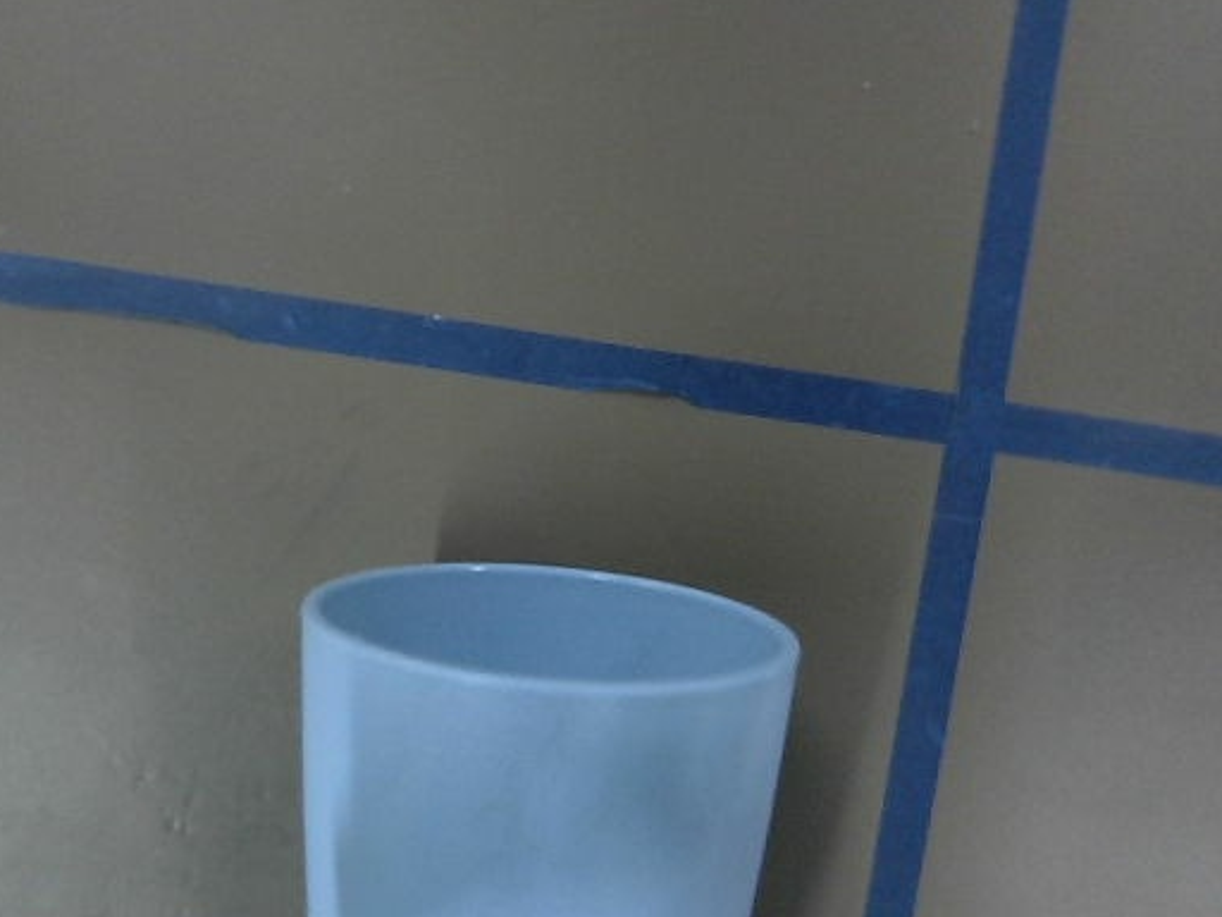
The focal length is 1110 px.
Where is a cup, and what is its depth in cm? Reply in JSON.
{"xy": [545, 743], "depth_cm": 14.8}
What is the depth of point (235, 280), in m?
0.214
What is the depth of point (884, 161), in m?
0.213
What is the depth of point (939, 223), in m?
0.213
